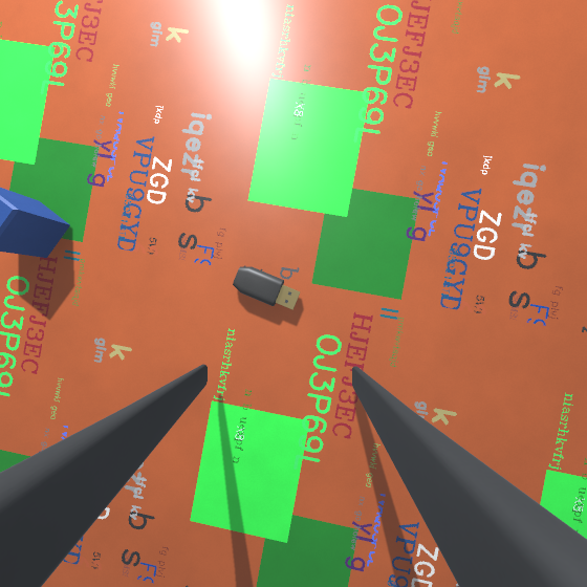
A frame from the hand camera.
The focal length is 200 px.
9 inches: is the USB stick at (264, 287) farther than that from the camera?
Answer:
no
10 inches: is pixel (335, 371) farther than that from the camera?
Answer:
no
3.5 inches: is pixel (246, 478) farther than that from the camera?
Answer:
yes
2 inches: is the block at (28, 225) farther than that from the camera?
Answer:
yes
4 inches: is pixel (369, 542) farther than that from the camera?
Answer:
yes
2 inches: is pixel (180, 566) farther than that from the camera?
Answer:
yes
